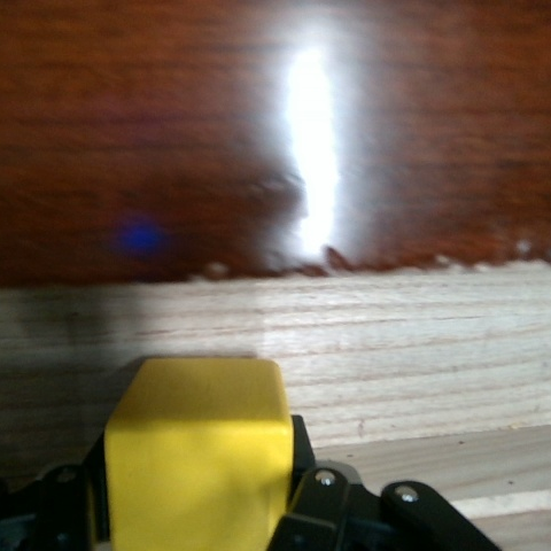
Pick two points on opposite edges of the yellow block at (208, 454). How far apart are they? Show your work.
Real size ≈ 4.9 cm
Endpoints: (106, 454), (292, 454)
Size in pixels = 292 − 106 = 186 px
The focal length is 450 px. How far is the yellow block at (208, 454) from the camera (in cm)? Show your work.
Depth = focal length × real size / size in pixels = 450 × 4.9 / 186 = 11.9 cm
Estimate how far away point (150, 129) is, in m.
0.073
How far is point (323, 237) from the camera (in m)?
0.081
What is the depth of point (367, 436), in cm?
19.1
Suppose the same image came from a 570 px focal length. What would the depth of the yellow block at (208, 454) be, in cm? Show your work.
Depth = focal length × real size / size in pixels = 570 × 4.9 / 186 = 15.0 cm
